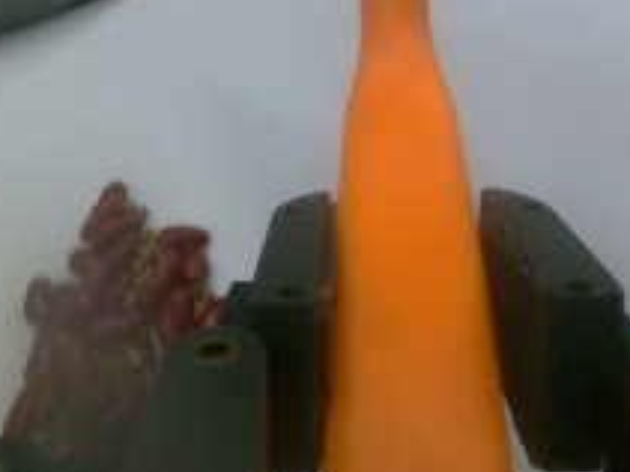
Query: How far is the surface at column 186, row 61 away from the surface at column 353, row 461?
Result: around 8.2 inches
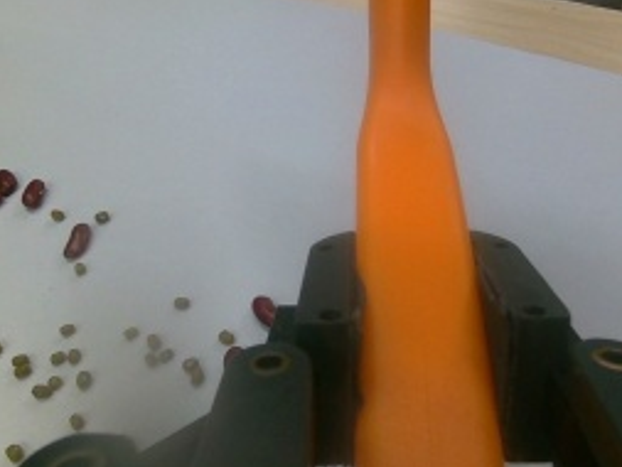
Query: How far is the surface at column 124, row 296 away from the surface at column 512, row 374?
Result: around 6.6 inches
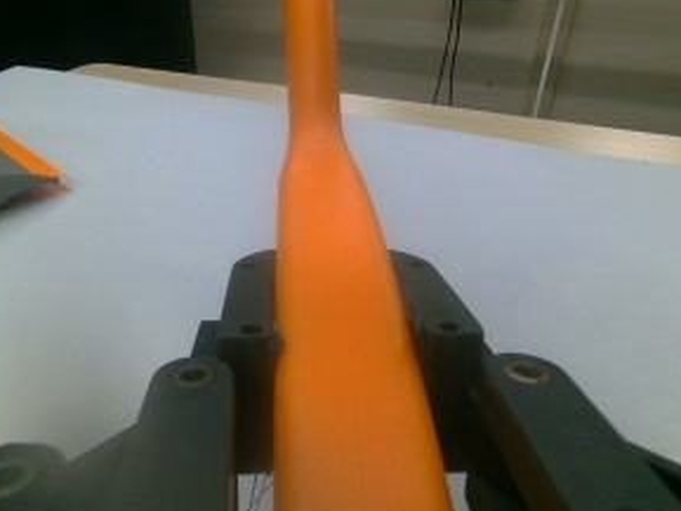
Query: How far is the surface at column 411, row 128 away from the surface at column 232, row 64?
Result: around 52.5 inches
